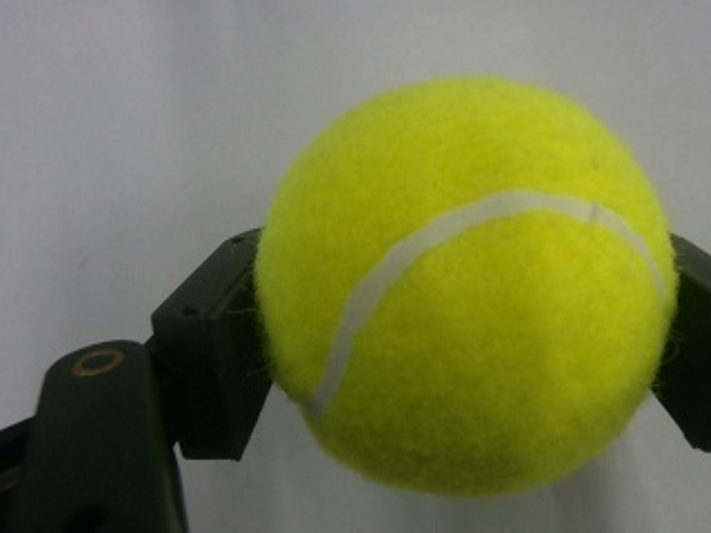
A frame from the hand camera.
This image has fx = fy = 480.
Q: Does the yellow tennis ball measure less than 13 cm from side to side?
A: yep
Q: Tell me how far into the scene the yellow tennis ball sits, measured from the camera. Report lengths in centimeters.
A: 6.0 cm
